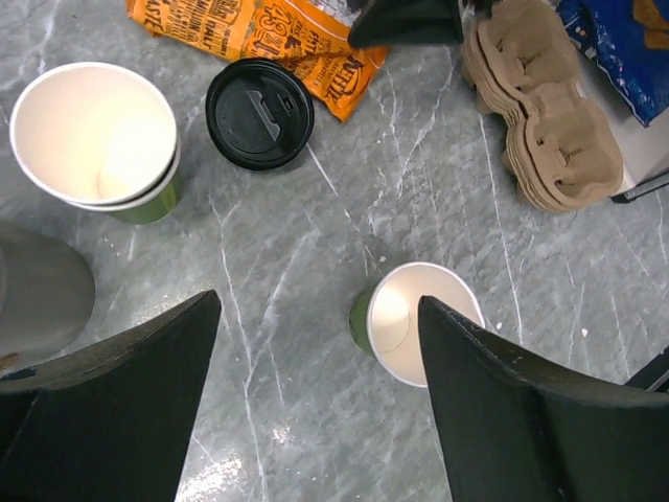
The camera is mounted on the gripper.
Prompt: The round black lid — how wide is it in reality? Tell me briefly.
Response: Somewhere near 0.093 metres.

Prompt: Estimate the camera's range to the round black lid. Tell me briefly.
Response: Looks like 0.363 metres.

